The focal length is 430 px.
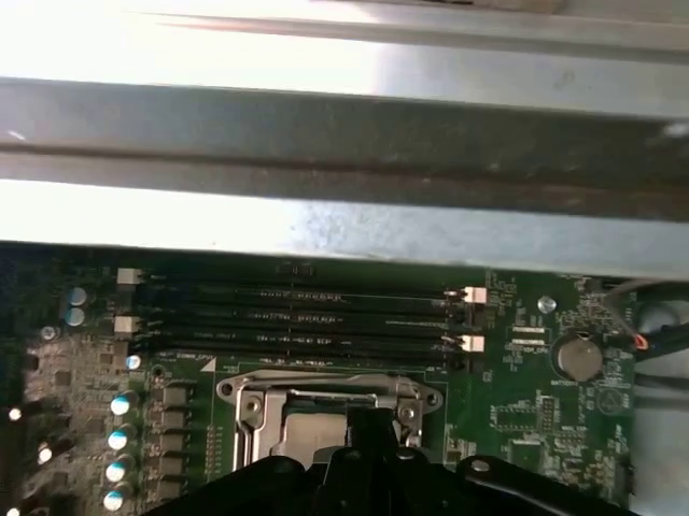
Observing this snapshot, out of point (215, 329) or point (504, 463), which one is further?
point (215, 329)

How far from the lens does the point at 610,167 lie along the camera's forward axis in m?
0.050

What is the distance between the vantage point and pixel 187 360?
0.194 m

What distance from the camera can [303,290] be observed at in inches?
7.70

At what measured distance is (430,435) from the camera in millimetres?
196

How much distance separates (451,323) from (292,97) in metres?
0.161

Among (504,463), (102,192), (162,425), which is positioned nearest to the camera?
(102,192)

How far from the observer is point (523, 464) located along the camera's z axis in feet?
0.645

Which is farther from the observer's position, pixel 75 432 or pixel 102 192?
pixel 75 432

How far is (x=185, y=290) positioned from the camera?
19.4 centimetres

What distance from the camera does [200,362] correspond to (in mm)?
194

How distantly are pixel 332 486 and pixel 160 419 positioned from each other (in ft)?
0.419

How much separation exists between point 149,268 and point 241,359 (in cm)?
5.8

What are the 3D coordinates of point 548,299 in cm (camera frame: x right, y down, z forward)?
(9.6, 1.7, 19.8)

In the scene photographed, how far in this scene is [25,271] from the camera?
0.632 ft

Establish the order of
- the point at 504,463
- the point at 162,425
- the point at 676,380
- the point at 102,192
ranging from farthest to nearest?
the point at 676,380, the point at 162,425, the point at 504,463, the point at 102,192

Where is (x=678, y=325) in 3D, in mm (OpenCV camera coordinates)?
(169, 31, 212)

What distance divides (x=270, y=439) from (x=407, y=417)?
6.1 cm

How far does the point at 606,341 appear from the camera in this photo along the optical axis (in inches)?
7.87

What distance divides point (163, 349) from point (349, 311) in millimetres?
86

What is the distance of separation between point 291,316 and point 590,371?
5.46 inches

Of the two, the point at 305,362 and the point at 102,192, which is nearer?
the point at 102,192

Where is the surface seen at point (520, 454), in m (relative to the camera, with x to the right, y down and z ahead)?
(0.083, 0.089, 0.197)
